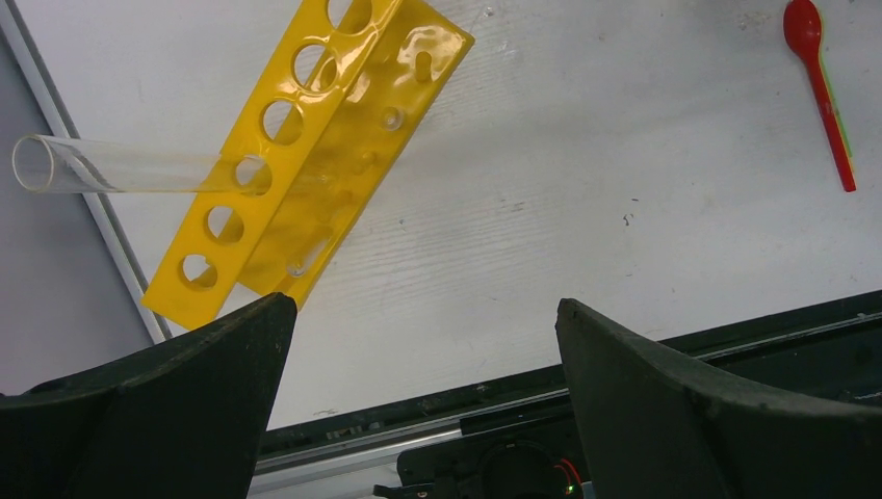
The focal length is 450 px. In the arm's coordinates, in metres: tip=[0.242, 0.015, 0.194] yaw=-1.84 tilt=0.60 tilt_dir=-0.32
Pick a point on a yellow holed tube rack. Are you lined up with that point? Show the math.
Yellow holed tube rack: at (396, 47)
Spot straight below the gripper: (425, 206)
Gap right in the image ~ -0.019 m
Gap up in the image ~ 0.106 m
Image right, in the arm's axes = (cos(yaw), sin(yaw)) = (cos(-1.84), sin(-1.84)) = (-0.266, -0.964)
Image up, in the arm's axes = (-sin(yaw), cos(yaw)) = (0.964, -0.266)
Move = gap right * image right + gap up * image up = -0.019 * (-0.266, -0.964) + 0.106 * (0.964, -0.266) = (0.107, -0.010) m
Goal = tip + move = (0.242, 0.015) + (0.107, -0.010) = (0.349, 0.005) m
Distance to move = sqrt(0.107**2 + (-0.010)**2) = 0.107 m
Lined up (within 0.02 m)? 0.107 >= 0.02, so no
